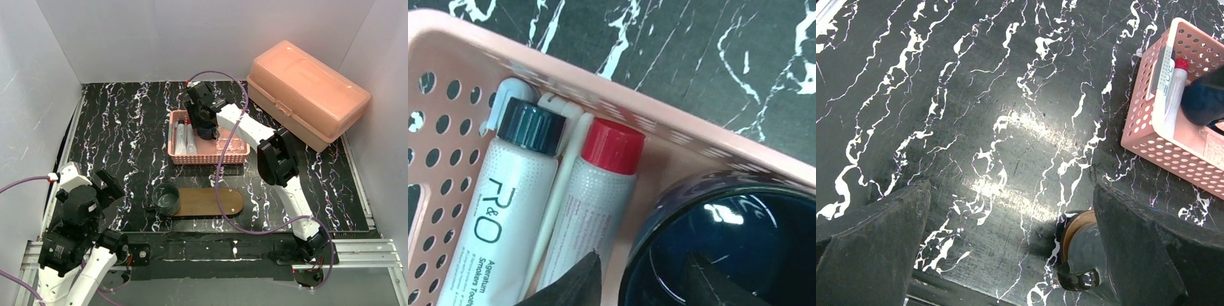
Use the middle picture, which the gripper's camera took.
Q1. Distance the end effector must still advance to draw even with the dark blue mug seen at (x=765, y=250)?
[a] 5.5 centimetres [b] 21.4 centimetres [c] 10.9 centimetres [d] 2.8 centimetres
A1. d

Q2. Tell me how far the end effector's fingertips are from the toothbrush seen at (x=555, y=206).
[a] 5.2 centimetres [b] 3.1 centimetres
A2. a

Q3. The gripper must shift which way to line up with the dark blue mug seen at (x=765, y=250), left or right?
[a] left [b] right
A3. b

